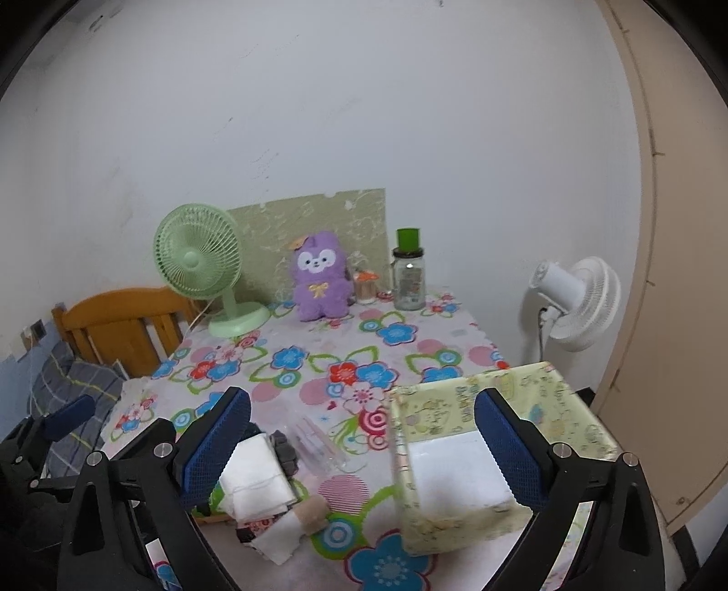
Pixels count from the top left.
Which piece, right or left, would the white fan land in if the picture were sliced top to bottom at a point between the white fan and the fluffy purple plush toy?
right
In the camera image, the white fan is absent from which side of the fluffy purple plush toy: right or left?
left
